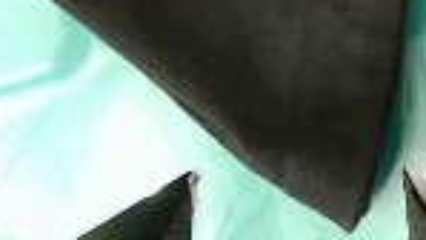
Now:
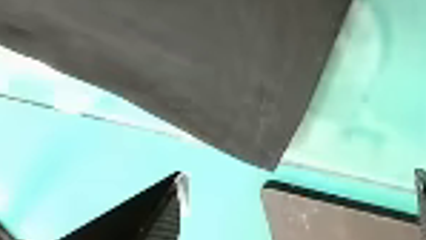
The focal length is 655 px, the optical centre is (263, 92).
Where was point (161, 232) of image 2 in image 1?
on the gripper
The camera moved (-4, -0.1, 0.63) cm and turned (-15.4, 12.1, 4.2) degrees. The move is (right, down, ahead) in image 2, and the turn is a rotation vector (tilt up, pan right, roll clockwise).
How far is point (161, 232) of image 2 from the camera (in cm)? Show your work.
Match in image 1: it moves with the camera, so can't triangulate
Estimated depth ≈ 14.5 cm
